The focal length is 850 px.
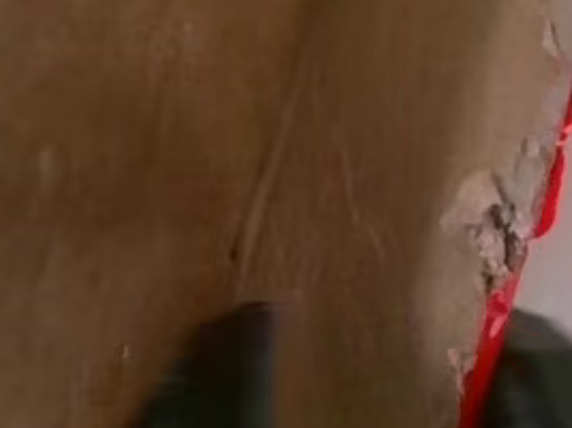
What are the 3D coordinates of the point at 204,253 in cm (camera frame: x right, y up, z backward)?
(-1.0, -0.5, -10.2)

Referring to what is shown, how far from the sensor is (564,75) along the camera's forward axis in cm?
7.0

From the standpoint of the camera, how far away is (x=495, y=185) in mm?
74

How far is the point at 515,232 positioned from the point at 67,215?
0.137 feet

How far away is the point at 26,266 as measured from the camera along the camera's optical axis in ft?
0.259

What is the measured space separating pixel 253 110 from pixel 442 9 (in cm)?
2.7

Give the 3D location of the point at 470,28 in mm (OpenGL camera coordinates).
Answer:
(17, 18, -80)

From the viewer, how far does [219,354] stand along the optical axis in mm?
76

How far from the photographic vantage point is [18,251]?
0.078 metres

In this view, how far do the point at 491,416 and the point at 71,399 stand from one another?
42 millimetres

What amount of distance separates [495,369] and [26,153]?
45 millimetres

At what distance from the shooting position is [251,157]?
0.105 meters

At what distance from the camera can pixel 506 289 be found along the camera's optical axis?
0.239 ft

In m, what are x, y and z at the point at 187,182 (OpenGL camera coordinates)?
(-0.011, 0.003, -0.097)

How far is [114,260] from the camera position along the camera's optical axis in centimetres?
8.9

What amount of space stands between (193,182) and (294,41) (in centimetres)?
2.2

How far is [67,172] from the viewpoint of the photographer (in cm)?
8.0
